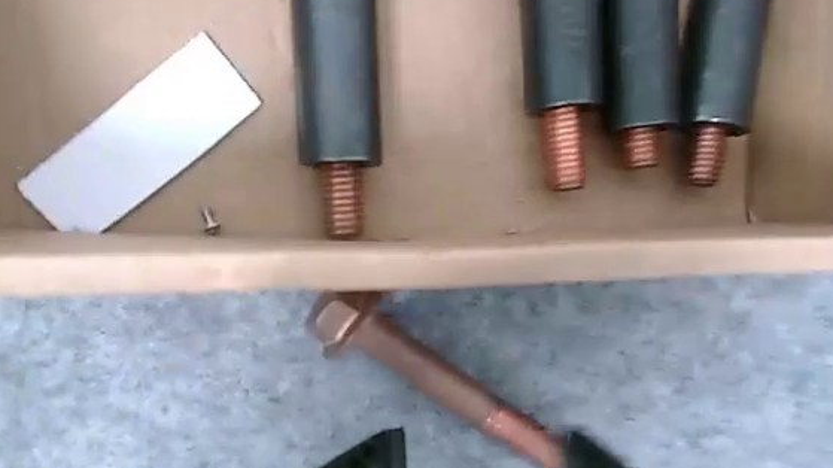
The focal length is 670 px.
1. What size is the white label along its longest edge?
5.1 cm
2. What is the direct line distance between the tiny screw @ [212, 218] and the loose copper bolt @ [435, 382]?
6.2 cm
